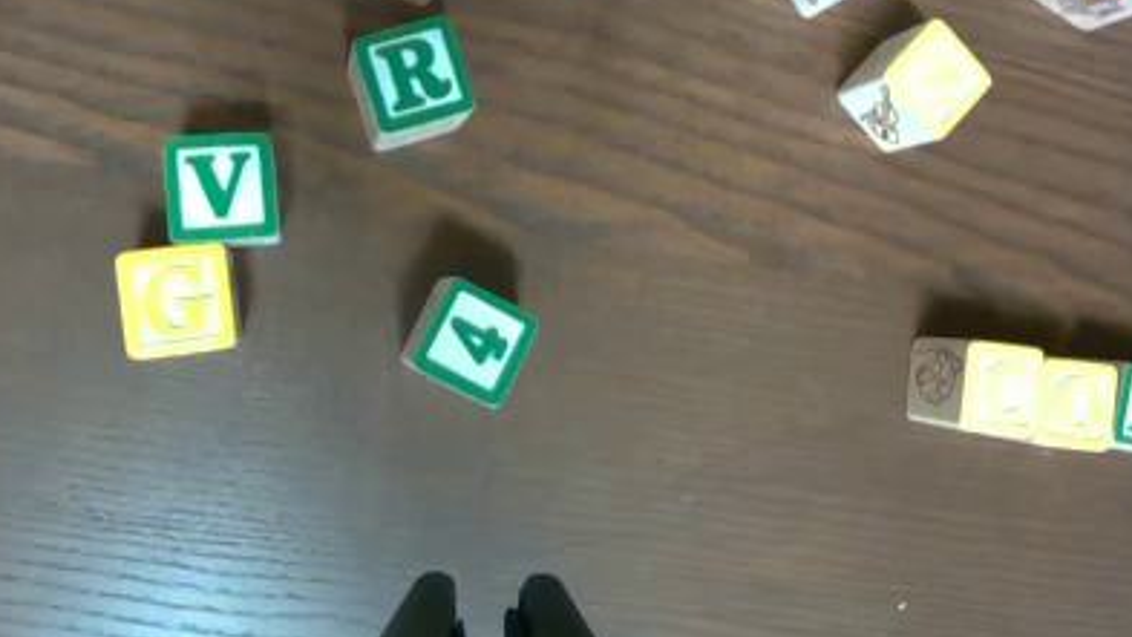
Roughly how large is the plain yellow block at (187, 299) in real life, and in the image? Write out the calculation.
Real size ~ 3.0 cm
Edge pixels: (122, 307), (231, 295)
Apparent size = sqrt((231 - 122)**2 + (307 - 295)**2) = 110 px
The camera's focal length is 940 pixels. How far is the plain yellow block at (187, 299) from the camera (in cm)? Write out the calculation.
Distance from the camera = focal length * real size / apparent size = 940 * 3.0 / 110 = 25.6 cm
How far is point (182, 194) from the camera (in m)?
0.264
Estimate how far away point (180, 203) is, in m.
0.264
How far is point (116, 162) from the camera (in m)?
0.290
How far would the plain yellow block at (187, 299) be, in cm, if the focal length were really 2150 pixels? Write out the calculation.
Distance from the camera = focal length * real size / apparent size = 2150 * 3.0 / 110 = 58.6 cm
